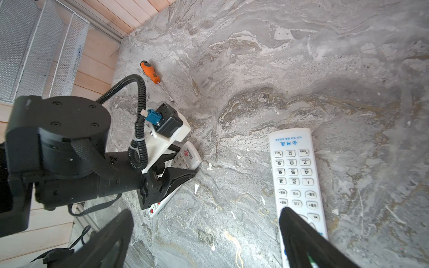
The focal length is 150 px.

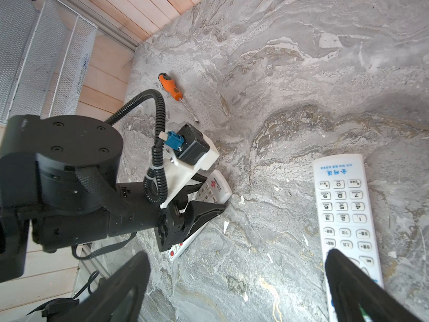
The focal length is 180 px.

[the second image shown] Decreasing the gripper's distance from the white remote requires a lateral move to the right.
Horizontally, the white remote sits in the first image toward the right.
